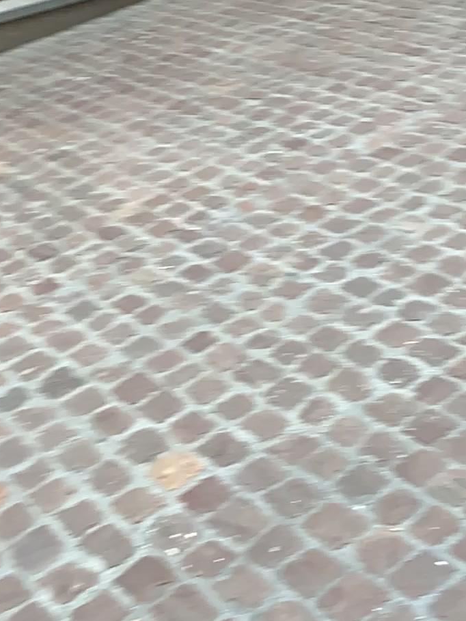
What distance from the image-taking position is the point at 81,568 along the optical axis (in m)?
2.14

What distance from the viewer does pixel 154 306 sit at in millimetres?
2950

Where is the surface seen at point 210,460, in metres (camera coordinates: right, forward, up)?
(-0.05, 2.36, -0.32)

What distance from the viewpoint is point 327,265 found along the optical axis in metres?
2.97

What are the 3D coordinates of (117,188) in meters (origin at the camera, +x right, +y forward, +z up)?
(-0.39, 3.66, 0.41)

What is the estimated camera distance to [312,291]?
2870 millimetres

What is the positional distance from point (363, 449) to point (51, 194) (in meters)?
1.81

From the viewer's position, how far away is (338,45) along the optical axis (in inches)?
177

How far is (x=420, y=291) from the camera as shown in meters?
2.77

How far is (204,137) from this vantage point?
392 centimetres

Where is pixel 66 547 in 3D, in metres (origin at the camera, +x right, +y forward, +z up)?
(-0.33, 2.20, -0.46)

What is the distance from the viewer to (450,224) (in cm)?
304

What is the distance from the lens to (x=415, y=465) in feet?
7.29
